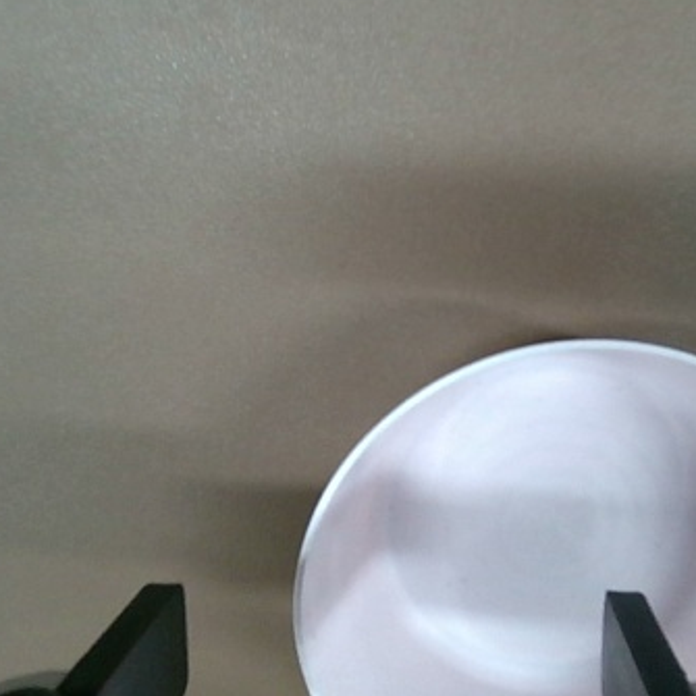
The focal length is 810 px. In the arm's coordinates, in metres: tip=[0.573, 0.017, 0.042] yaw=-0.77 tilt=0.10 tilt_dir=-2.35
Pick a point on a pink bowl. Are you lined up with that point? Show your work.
Pink bowl: pixel (584, 561)
Spot straight below the gripper: (403, 562)
Error right in the picture ≈ 0.045 m
Error up in the picture ≈ -0.002 m
Picture right, in the arm's axes = (cos(yaw), sin(yaw)) = (cos(-0.77), sin(-0.77)) = (0.718, -0.696)
Picture up, in the arm's axes = (-sin(yaw), cos(yaw)) = (0.696, 0.718)
Move = error right * picture right + error up * picture up = 0.045 * (0.718, -0.696) + (-0.002) * (0.696, 0.718) = (0.031, -0.033) m
New position = tip + move = (0.573, 0.017) + (0.031, -0.033) = (0.604, -0.016) m
Distance to move = sqrt(0.031^2 + (-0.033)^2) = 0.045 m
Lined up (within 0.02 m)? 0.045 >= 0.02, so no
